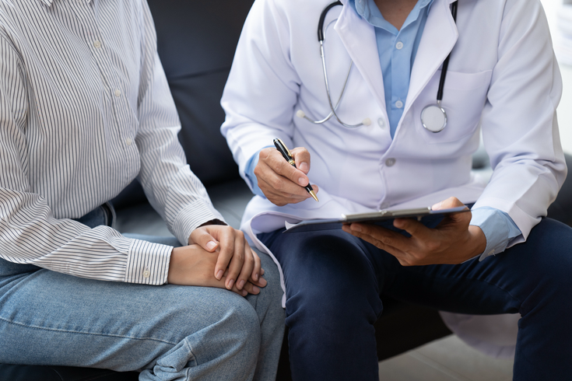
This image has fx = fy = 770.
From this vantage point, how far off is the pen located at (292, 162)?
1234 mm.
